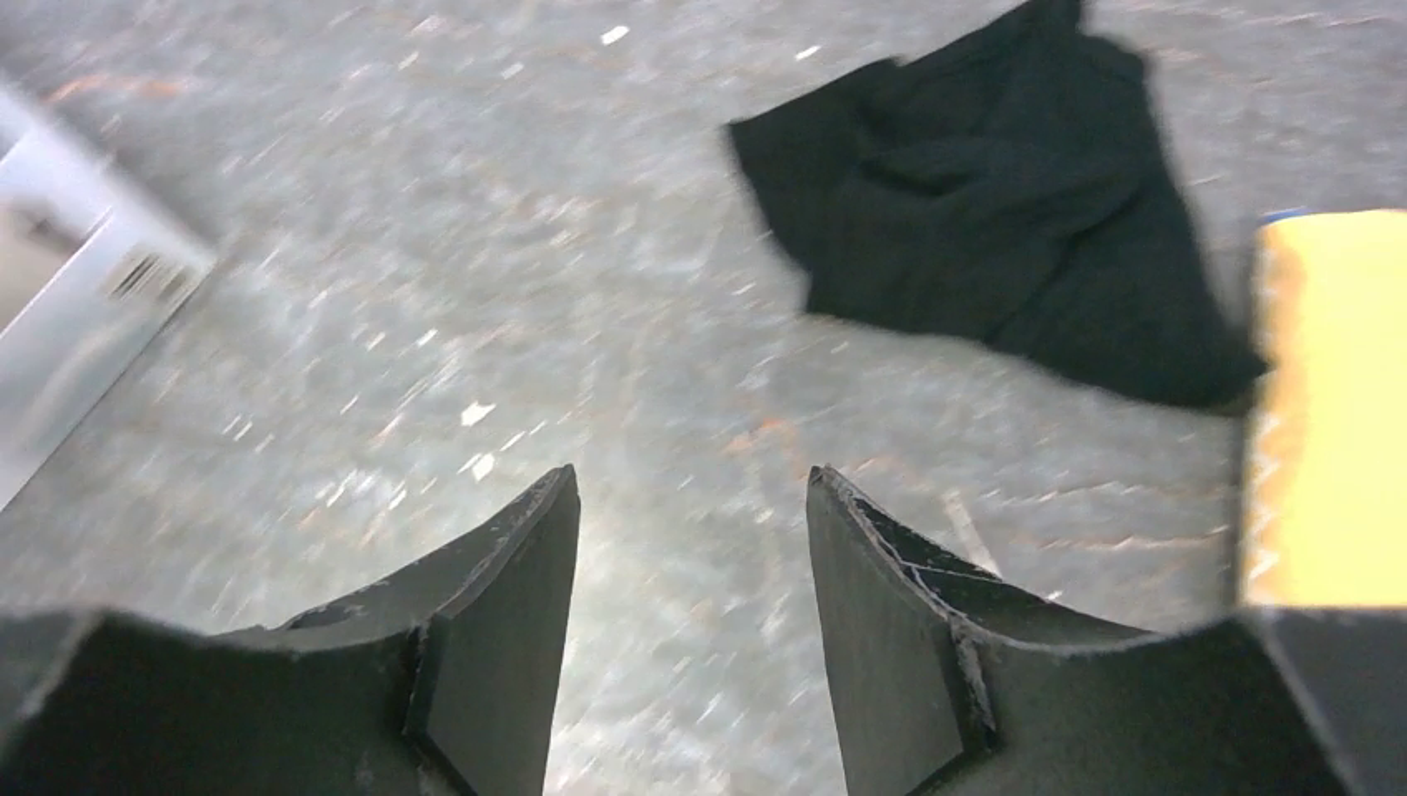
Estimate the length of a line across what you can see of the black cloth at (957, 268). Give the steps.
Physical size ≈ 14.1 cm
Opposite edges: (839, 316), (1173, 183)
Apparent size = √((1173 − 839)² + (316 − 183)²) = 360 px
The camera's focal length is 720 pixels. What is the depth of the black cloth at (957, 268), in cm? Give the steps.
Depth = focal length × physical size / apparent size = 720 × 14.1 / 360 = 28.2 cm
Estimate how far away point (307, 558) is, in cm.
32.5
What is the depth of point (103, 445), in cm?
35.2
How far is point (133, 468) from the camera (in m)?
0.347
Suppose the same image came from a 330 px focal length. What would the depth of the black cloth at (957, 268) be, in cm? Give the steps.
Depth = focal length × physical size / apparent size = 330 × 14.1 / 360 = 12.9 cm
